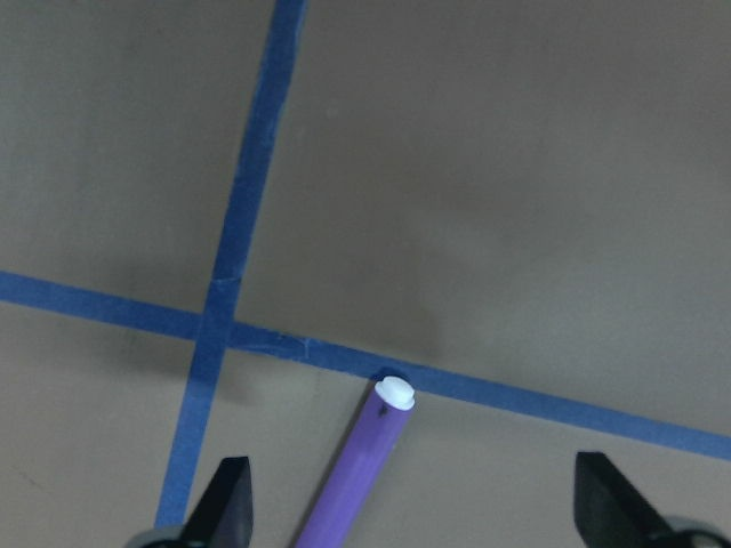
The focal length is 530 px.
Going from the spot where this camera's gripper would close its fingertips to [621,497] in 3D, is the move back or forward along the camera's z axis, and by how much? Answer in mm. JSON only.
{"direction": "back", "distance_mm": 41}

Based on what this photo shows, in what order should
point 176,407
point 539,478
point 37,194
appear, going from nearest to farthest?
1. point 37,194
2. point 176,407
3. point 539,478

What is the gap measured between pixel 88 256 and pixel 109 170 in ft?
0.094

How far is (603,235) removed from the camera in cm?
18.7

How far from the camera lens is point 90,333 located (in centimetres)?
17.7

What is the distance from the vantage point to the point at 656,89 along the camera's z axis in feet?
0.582

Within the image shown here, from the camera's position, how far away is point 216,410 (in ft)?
0.617

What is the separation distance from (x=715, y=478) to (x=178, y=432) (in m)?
0.213

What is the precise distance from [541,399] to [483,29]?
13.2cm

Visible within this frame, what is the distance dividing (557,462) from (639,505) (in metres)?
0.095

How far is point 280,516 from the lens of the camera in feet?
0.658

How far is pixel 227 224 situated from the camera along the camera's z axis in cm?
17.4

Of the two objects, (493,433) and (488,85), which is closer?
(488,85)

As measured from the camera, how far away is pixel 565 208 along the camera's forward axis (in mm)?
184

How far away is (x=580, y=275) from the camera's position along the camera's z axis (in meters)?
0.190

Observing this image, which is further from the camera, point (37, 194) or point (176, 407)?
point (176, 407)

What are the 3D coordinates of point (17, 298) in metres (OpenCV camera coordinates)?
(-0.115, 0.007, 0.173)

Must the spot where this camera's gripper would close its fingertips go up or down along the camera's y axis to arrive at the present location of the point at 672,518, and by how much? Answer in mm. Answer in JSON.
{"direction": "down", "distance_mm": 43}

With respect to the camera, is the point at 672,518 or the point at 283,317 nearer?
the point at 283,317

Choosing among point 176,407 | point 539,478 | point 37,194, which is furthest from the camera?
point 539,478

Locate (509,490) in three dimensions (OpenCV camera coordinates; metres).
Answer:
(0.055, 0.084, 0.208)

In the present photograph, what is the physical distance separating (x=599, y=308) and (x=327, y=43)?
132 millimetres

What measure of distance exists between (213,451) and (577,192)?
0.520 ft

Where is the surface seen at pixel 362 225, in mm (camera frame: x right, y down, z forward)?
(-2, -17, 178)

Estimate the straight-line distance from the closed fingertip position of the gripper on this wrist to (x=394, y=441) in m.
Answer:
0.027

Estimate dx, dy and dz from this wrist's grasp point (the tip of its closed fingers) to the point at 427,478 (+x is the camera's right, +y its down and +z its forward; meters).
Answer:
(0.010, 0.020, 0.043)

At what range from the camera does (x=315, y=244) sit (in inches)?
7.01
